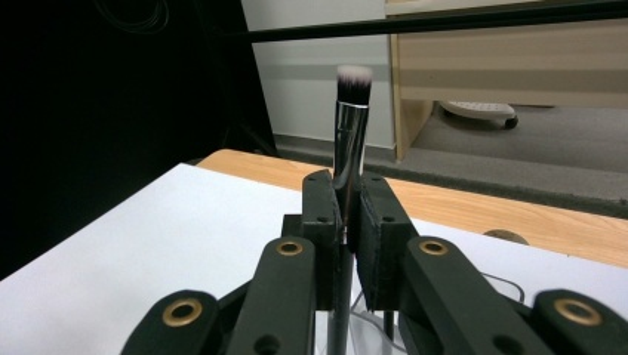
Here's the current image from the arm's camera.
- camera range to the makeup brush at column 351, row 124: 8.9 cm
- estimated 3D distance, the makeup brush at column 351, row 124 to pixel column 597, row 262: 34.0 cm
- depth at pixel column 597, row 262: 29.6 cm
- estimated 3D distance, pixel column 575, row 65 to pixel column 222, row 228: 123.9 cm
